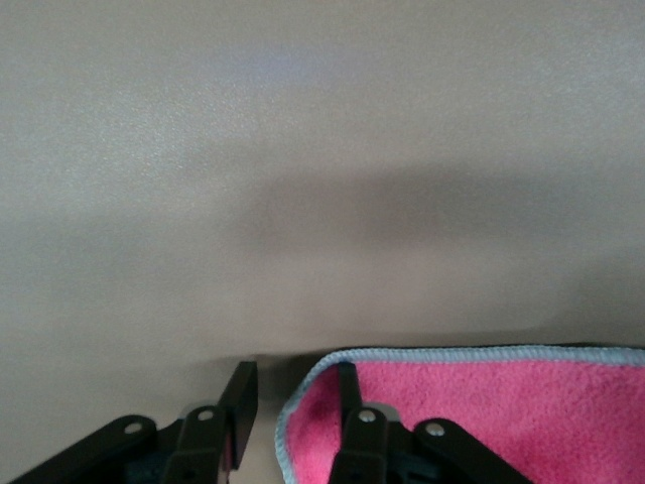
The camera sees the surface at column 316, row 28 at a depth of fourteen centimetres.
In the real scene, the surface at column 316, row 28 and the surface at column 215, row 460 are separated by fourteen centimetres, point to point.
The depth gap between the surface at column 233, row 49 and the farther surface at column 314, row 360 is two centimetres.
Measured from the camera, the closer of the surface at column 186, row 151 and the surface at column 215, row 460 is the surface at column 215, row 460.
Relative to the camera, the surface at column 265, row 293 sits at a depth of sixteen centimetres.
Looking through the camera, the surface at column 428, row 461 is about ten centimetres away.
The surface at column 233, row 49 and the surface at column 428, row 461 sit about fifteen centimetres from each other.
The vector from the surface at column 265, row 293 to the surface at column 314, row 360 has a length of three centimetres.
